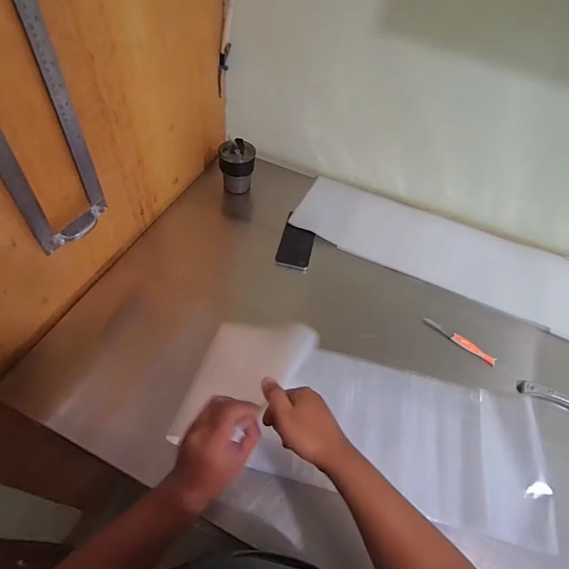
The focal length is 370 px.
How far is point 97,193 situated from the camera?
2.081 ft

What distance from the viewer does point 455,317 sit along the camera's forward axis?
30.39 inches

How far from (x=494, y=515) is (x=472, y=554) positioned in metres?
0.067

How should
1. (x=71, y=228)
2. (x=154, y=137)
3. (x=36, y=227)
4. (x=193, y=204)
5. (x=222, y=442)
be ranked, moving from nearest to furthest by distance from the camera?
(x=222, y=442)
(x=36, y=227)
(x=71, y=228)
(x=154, y=137)
(x=193, y=204)

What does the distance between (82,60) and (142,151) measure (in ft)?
0.686

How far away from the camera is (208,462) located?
0.407 meters

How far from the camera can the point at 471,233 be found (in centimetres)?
90.2

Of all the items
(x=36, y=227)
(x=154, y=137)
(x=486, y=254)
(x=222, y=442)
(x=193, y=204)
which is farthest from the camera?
(x=193, y=204)

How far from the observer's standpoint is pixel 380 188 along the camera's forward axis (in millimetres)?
975

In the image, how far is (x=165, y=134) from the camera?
2.548 feet

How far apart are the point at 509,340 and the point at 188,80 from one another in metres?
0.842

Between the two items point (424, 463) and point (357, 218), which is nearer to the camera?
point (424, 463)

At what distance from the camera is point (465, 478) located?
0.591 m

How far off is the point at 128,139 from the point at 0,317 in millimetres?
372

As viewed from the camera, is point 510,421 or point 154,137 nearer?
point 510,421

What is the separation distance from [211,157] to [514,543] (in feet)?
3.262

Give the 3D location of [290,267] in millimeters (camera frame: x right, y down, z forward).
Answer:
(11, -39, 813)

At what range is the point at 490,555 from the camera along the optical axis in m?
0.546

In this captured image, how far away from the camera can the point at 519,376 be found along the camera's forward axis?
717mm

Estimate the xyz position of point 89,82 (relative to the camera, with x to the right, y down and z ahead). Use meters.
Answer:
(-0.299, -0.310, 0.554)

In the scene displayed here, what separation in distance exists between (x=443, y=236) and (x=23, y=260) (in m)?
0.849

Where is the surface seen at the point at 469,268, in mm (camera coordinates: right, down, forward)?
(407, -38, 834)

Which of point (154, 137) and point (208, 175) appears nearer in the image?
point (154, 137)
